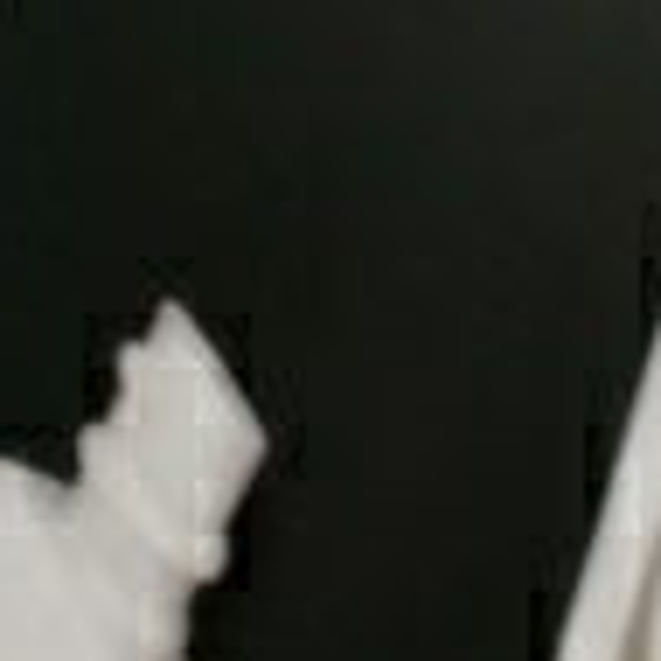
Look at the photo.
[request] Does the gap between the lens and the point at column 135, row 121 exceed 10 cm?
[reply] Yes
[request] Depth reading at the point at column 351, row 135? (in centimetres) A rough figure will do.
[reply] 19 cm
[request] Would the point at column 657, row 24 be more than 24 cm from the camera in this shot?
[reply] No
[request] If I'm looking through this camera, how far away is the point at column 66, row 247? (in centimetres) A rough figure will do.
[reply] 20 cm
